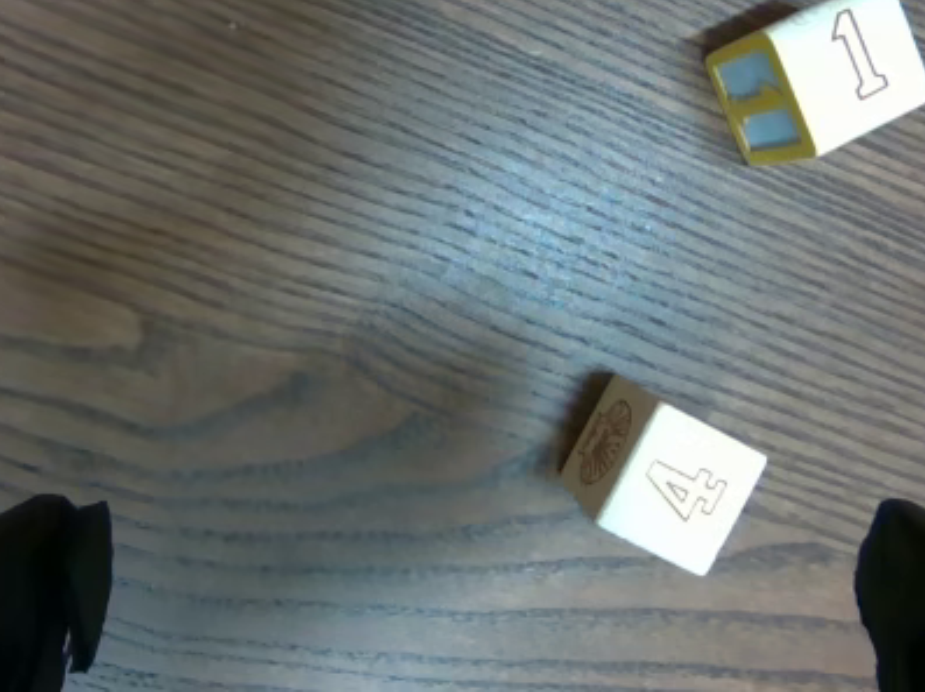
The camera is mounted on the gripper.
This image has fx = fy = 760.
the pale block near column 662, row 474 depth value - 16.2 cm
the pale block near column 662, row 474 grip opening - 3.9 cm
